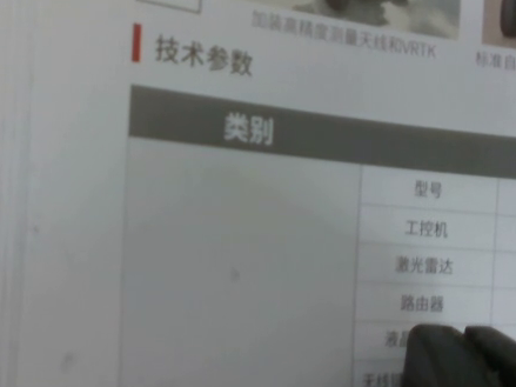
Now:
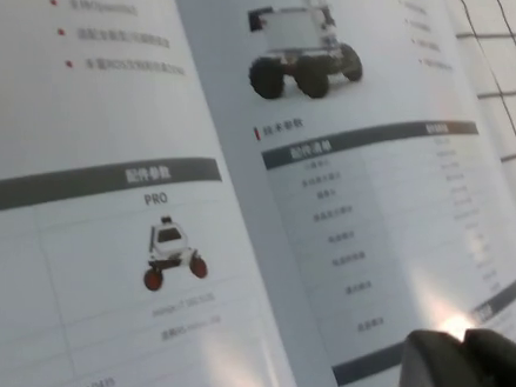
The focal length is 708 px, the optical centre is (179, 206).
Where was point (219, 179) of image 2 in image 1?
out of view
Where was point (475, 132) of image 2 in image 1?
out of view
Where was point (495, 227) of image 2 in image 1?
out of view
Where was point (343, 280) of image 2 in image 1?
out of view
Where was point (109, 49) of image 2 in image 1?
out of view
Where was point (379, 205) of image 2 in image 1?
out of view
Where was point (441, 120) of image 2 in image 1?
out of view
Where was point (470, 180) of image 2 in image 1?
out of view
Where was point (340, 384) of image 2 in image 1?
out of view
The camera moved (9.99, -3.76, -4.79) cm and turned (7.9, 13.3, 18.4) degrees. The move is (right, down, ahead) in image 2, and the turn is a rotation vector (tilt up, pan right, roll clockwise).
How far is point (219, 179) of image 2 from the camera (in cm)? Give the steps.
Match in image 1: out of view, so can't triangulate
Depth ≈ 28.6 cm
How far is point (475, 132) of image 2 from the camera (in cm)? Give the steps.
Match in image 1: out of view, so can't triangulate
Depth ≈ 40.6 cm
